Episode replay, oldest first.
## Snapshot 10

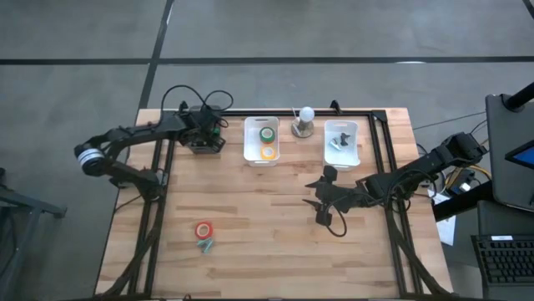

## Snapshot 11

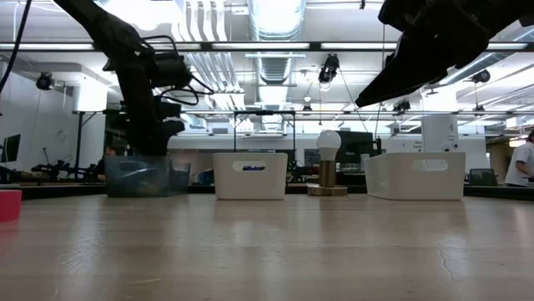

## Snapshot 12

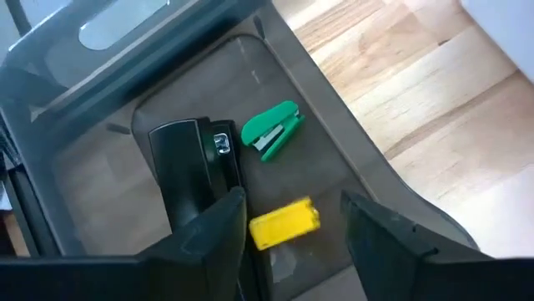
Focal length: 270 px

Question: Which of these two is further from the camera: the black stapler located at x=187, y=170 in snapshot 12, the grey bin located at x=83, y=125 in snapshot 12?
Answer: grey bin

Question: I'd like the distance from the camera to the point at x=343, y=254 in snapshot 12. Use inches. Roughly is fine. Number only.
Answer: 7

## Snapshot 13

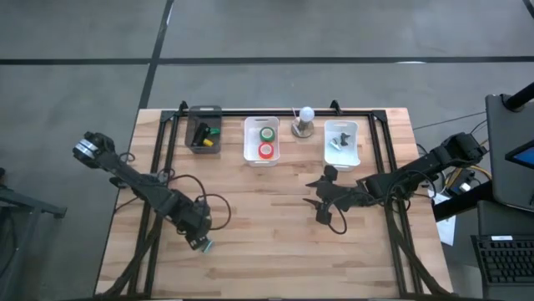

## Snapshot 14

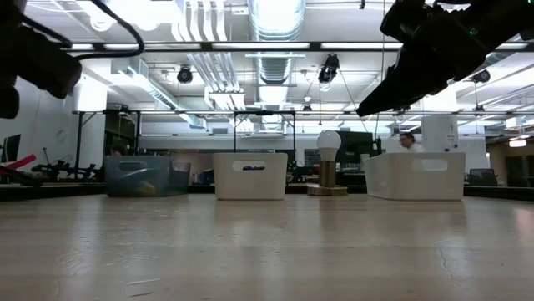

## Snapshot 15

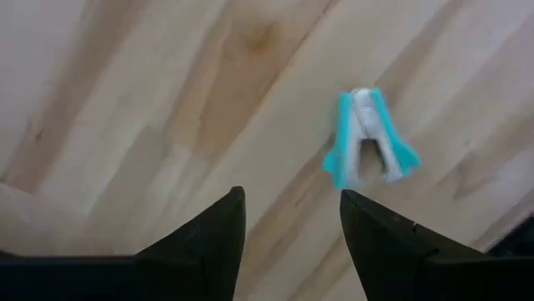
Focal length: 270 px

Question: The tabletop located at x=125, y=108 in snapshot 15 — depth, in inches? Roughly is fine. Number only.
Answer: 5

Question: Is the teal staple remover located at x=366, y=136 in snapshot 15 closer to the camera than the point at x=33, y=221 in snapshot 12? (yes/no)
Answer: yes

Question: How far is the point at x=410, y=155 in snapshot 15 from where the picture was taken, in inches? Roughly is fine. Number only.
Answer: 6

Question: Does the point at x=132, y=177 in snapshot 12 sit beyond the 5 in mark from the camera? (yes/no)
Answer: yes

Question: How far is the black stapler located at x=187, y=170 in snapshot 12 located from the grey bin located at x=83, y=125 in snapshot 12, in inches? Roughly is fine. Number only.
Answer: 5

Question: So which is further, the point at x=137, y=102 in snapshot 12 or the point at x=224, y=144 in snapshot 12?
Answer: point at x=137, y=102 in snapshot 12

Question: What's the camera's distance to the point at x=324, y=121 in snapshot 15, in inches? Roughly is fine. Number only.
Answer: 6

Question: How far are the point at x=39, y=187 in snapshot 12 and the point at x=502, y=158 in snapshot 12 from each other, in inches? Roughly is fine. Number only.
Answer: 12

